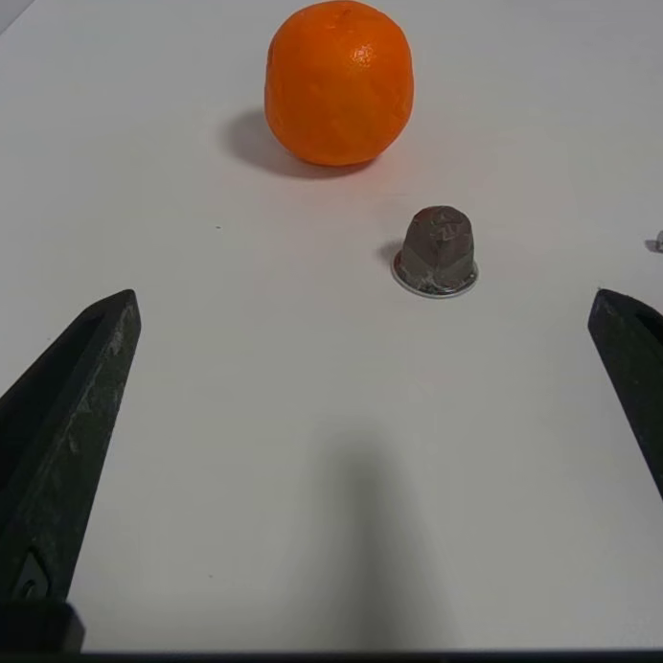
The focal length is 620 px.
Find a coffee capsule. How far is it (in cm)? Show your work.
Pixel: (436, 251)
Edges: (426, 208), (439, 298)
Span in pixels = √((439 − 426)² + (298 − 208)²) = 91 px
True span ≈ 4.2 cm
Depth = focal length × true span ÷ span in pixels = 620 × 4.2 ÷ 91 = 28.6 cm
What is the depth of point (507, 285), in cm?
29.4
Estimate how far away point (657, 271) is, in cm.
29.9
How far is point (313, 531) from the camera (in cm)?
21.3
